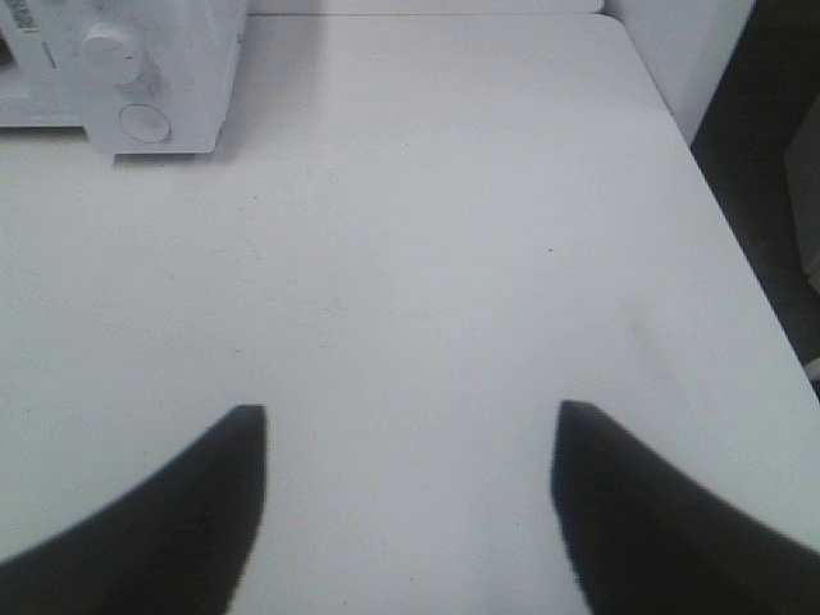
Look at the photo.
Measured side to side, is the round button at (144, 122) larger than 2 centimetres?
1) No
2) Yes
2
